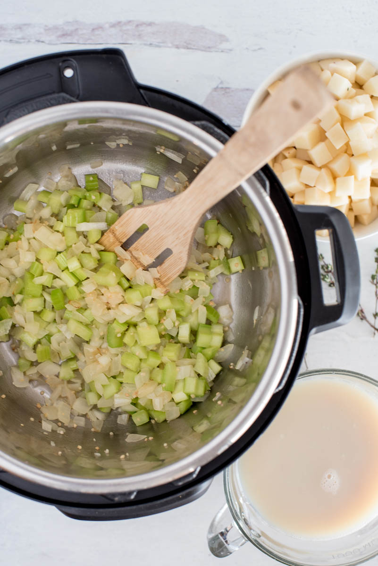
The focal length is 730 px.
What is the distance between the camera and the measuring cup handle at (224, 534)? (Unit: centimetres) Answer in a sentence.
The distance between the lens and the measuring cup handle at (224, 534) is 57.1cm.
Report the depth value at the wooden spatula at (220, 177). (Unit: centimetres) Answer in a sentence.
The wooden spatula at (220, 177) lies at roughly 44.9cm from the camera.
dist the point at (30, 89) to the measuring cup handle at (224, 534)? (Unit: centimetres) Answer in a sentence.
The distance separating the point at (30, 89) and the measuring cup handle at (224, 534) is roughly 36.1cm.
Is it the case that the point at (88, 3) is closer to the camera than the pot side handle at (340, 265)?
nope
What's the distance to the point at (76, 329) from the camera position? (Unit: centimetres) Answer in a sentence.
The distance between the lens and the point at (76, 329) is 54.9cm.
Say how far the wooden spatula at (220, 177) is from the pot side handle at (340, 265). (Unit: centimetres) Answer in a sentence.
The segment joining the wooden spatula at (220, 177) and the pot side handle at (340, 265) has a length of 9.6cm.
i need the depth for the point at (110, 345)
(Unit: centimetres) Answer in a sentence.
The depth of the point at (110, 345) is 54.4cm.
